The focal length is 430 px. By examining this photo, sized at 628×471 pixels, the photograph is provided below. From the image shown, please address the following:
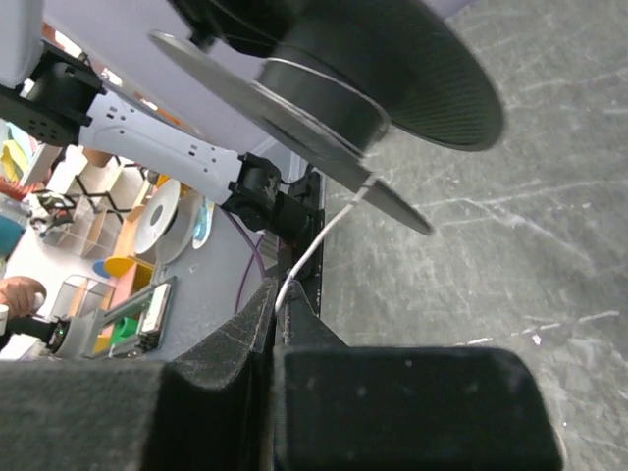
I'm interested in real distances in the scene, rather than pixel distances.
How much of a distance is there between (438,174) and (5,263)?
2.845 m

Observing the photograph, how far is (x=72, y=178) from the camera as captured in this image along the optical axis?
8.878 feet

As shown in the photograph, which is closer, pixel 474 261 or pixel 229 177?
pixel 474 261

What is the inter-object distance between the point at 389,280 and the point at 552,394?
21.0 centimetres

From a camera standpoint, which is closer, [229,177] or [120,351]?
[229,177]

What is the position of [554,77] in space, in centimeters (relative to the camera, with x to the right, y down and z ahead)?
(26.4, -17.4, 47.2)

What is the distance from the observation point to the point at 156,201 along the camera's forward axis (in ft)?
3.423

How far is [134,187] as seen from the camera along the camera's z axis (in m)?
2.989

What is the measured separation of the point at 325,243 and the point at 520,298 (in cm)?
29.3

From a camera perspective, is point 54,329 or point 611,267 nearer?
point 611,267

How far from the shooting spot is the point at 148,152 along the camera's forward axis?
1.732ft

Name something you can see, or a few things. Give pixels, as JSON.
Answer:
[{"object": "cable", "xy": [319, 238]}]

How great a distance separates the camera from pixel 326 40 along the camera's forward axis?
0.226m

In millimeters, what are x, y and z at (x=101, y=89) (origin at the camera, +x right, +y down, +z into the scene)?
(-258, -177, 503)

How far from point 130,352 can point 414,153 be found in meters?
0.723

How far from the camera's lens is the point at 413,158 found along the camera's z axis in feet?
1.888

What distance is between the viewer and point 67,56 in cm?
48.1

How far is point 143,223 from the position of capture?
1.038 m
